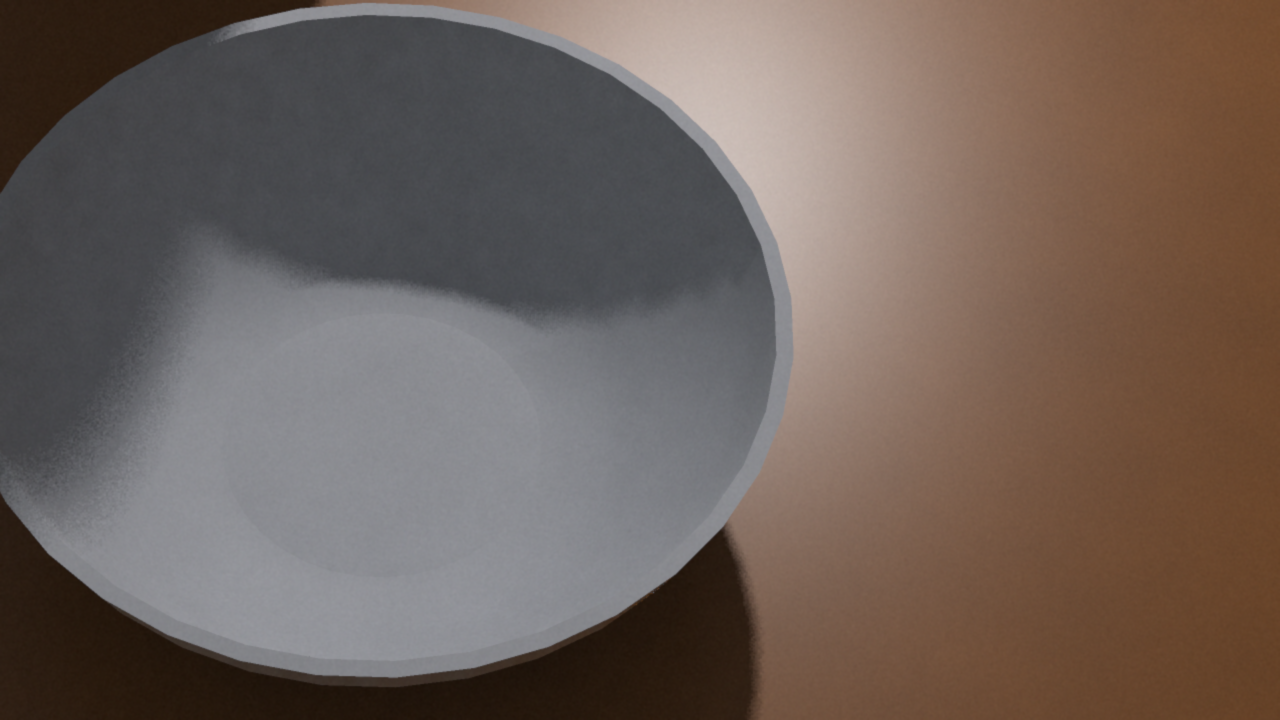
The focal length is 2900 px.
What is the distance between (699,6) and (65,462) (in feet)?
0.579

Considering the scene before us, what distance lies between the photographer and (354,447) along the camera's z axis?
0.531m

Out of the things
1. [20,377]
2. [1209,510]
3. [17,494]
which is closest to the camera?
[17,494]

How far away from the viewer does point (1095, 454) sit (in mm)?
546

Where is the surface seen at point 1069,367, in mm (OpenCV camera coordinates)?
(83, 1, 557)

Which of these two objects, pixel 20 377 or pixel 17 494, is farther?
pixel 20 377

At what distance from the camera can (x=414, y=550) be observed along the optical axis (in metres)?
0.519

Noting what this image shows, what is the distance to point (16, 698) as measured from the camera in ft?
1.646

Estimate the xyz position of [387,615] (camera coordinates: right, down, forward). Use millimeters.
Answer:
(-44, 45, 510)

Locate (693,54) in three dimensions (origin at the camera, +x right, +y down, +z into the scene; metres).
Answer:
(0.011, -0.063, 0.597)

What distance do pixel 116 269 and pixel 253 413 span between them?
0.036 metres

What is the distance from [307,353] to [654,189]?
0.072 metres

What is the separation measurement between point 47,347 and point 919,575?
0.532 feet

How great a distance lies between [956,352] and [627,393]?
0.221 ft

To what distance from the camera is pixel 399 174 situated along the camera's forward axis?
0.553m

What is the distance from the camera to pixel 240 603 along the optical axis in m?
0.505

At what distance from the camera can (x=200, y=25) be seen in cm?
59.4

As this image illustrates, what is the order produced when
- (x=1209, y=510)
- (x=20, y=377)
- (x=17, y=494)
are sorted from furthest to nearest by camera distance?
(x=1209, y=510)
(x=20, y=377)
(x=17, y=494)

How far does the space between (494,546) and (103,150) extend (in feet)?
0.332

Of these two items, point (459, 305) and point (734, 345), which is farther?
point (459, 305)

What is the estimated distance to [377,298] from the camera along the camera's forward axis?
551 mm

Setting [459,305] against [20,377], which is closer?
[20,377]

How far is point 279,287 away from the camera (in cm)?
54.9
